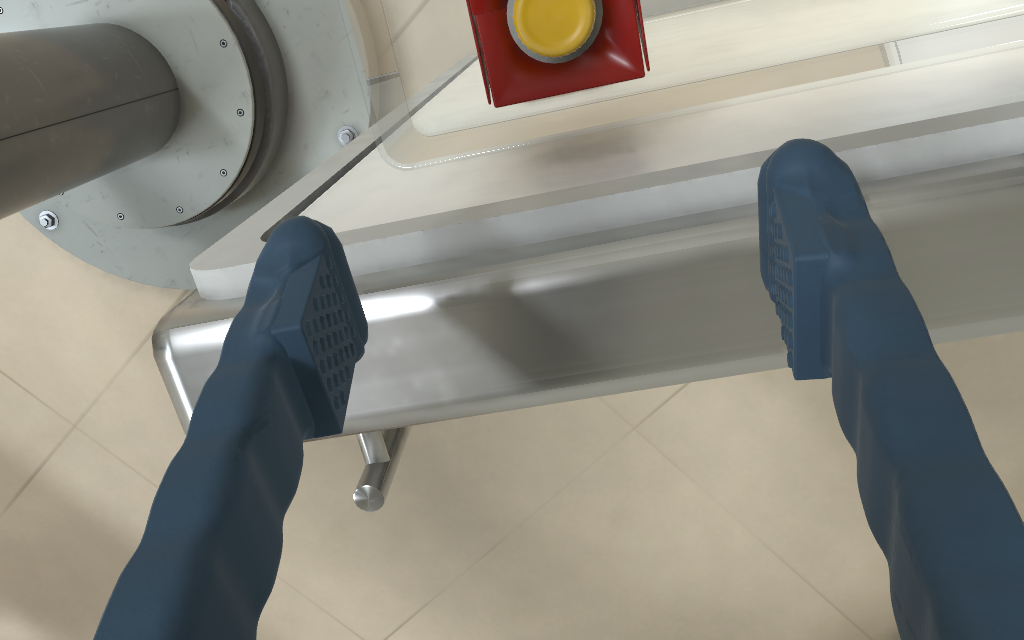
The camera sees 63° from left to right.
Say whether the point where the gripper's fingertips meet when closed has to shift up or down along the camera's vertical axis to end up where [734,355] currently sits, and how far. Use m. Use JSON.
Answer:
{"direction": "down", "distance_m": 0.024}

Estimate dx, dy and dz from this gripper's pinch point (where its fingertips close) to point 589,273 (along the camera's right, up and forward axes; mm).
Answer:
(14, -1, 61)

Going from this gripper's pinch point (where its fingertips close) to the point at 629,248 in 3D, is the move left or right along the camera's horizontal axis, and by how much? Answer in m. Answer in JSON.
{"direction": "right", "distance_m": 0.025}

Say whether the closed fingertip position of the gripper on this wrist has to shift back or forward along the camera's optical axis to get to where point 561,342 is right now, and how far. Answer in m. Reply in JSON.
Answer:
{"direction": "forward", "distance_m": 0.069}

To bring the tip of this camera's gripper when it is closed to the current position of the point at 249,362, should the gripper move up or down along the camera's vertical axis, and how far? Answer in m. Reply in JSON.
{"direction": "down", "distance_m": 0.021}

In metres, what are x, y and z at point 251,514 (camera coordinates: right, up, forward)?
(-0.037, -0.028, 0.119)

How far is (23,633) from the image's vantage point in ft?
4.757

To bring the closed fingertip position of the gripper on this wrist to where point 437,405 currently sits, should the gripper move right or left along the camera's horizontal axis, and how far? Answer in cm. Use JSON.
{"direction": "left", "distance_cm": 3.1}

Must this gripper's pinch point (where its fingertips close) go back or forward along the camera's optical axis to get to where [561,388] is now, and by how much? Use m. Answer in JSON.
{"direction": "forward", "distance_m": 0.076}

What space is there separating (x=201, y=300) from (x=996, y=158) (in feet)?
0.777

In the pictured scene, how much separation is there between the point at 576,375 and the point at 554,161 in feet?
0.319

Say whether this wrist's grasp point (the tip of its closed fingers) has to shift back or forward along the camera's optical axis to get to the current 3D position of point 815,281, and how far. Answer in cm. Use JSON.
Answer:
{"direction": "back", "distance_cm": 4.1}

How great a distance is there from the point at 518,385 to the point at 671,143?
0.108 metres

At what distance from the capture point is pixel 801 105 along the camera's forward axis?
30.9 centimetres

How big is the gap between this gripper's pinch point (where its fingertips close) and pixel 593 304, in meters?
0.066

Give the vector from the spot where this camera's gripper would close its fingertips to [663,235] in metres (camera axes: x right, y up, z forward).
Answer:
(0.035, 0.010, 0.060)

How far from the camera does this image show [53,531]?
1360mm

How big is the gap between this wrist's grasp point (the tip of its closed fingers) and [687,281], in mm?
72

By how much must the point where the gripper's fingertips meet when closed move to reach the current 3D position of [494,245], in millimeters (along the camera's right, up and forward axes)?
(-13, 8, 72)

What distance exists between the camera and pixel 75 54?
0.777 m
